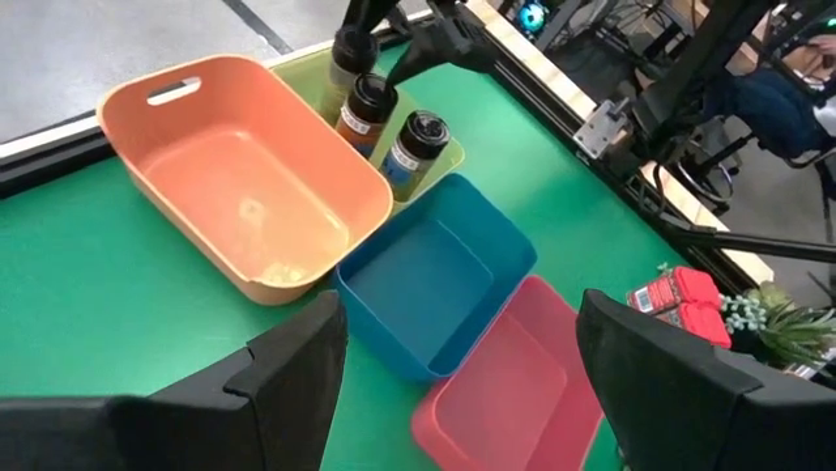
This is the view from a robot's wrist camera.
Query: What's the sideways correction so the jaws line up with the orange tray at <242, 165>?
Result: left by 18.6 centimetres
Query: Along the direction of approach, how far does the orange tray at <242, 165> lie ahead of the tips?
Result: 31.4 centimetres
